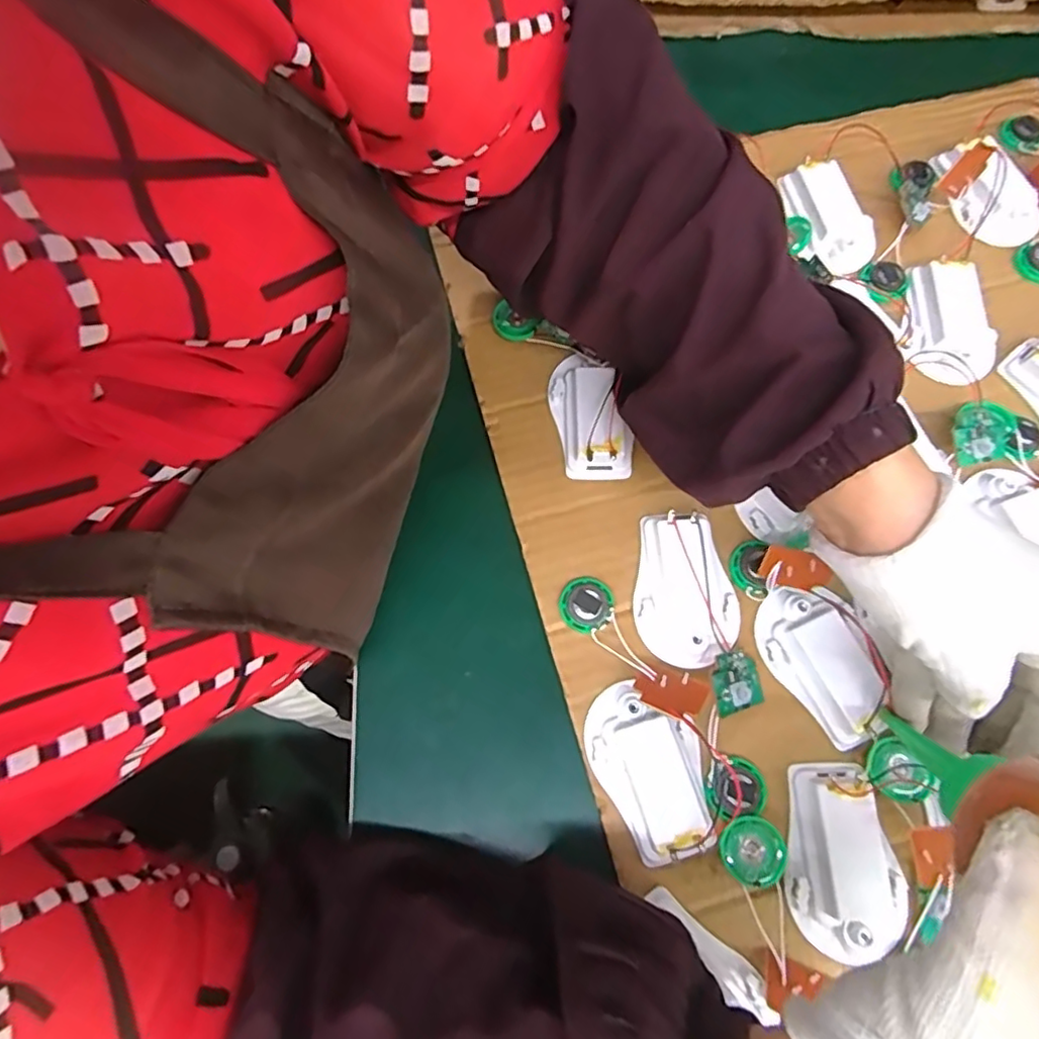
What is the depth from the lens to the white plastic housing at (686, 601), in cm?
31.2
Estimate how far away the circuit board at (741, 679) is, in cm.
29.5
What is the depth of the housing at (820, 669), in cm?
29.8
